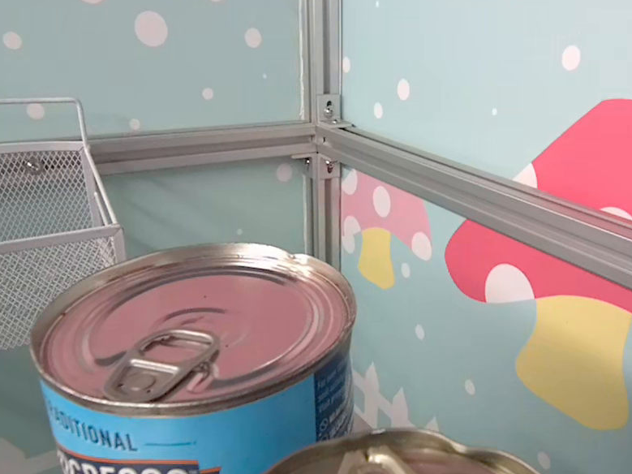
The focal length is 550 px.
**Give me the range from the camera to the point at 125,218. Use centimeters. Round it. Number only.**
59

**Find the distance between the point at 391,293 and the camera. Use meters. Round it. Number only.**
0.61

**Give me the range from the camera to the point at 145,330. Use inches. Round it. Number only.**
6

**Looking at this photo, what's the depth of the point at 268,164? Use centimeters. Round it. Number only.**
65

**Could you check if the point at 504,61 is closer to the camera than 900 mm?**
Yes

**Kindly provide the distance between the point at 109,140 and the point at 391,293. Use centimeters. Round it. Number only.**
31

